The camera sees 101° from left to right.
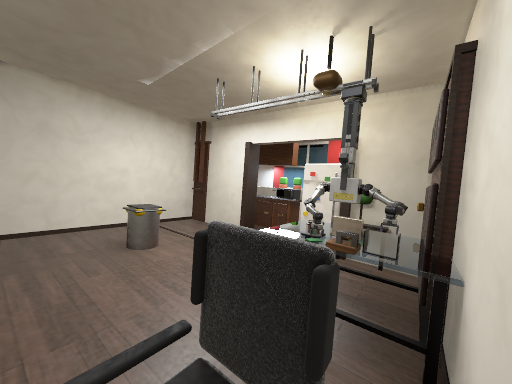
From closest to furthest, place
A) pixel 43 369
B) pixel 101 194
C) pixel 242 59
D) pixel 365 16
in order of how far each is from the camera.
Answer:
pixel 43 369, pixel 365 16, pixel 242 59, pixel 101 194

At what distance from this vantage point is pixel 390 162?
3.603 metres

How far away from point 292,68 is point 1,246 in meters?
5.300

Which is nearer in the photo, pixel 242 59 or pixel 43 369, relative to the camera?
pixel 43 369

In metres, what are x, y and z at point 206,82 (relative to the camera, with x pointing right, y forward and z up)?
(-0.873, 3.764, 1.932)

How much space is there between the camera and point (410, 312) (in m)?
2.353

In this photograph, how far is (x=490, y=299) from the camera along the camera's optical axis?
87.4 centimetres

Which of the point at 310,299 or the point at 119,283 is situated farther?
the point at 119,283

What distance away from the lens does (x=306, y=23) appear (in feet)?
7.319

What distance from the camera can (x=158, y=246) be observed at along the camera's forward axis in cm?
393.0

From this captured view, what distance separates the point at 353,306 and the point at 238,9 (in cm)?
335.1

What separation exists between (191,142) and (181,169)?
90.3 cm

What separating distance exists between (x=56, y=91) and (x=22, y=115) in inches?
28.31

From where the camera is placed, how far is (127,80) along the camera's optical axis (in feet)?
12.849

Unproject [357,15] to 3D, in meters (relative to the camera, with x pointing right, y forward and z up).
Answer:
(0.990, 2.081, 1.722)

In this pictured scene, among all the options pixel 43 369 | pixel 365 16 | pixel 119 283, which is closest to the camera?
pixel 43 369

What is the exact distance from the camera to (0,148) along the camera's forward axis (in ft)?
11.748

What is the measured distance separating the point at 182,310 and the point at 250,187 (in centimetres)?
364.2

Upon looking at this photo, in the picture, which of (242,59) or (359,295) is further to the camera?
(242,59)

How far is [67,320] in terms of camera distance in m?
1.842

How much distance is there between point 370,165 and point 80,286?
14.772ft

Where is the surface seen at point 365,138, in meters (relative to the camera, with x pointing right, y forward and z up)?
(1.969, 3.836, 0.962)

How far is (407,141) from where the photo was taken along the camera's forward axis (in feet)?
11.366
